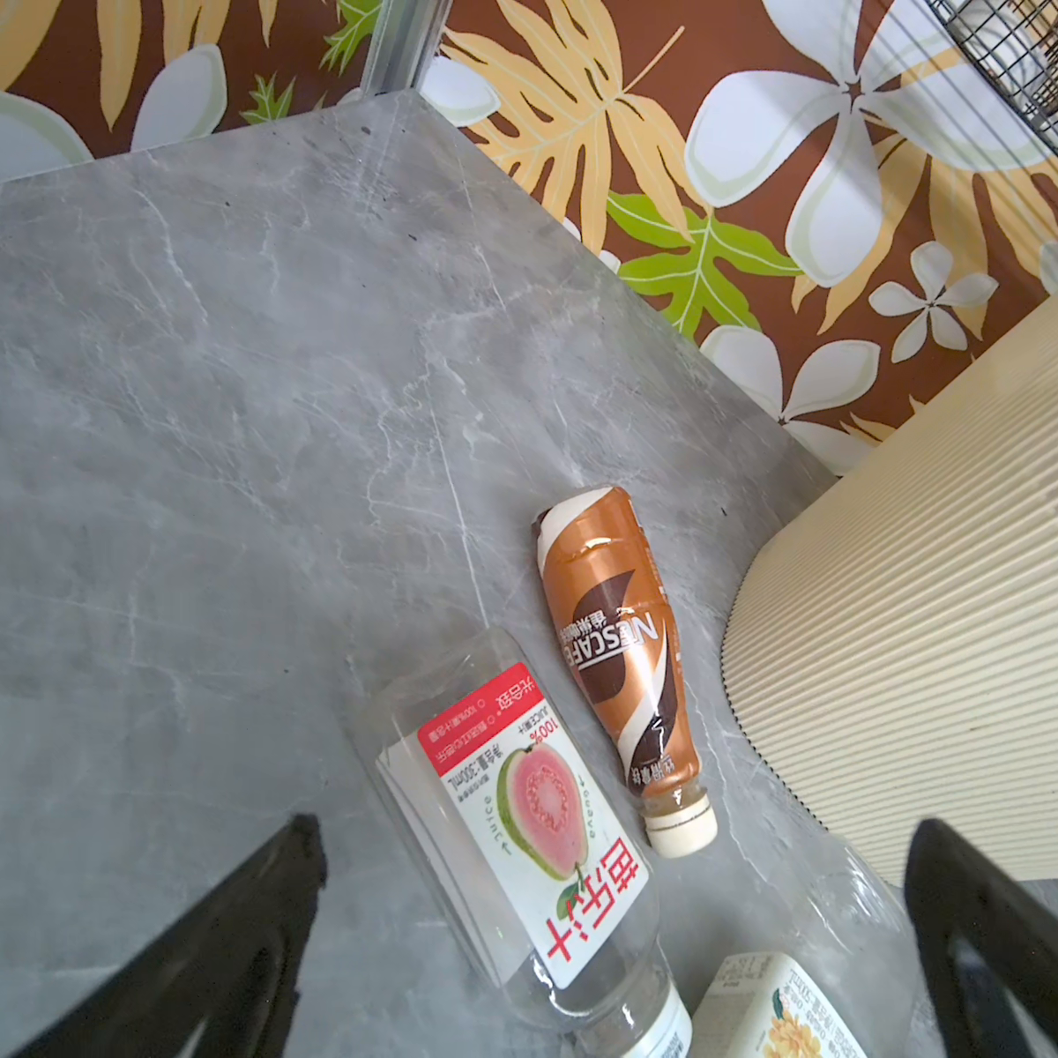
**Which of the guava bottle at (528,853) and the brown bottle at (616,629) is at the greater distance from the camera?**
the brown bottle

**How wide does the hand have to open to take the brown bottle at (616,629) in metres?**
0.047 m

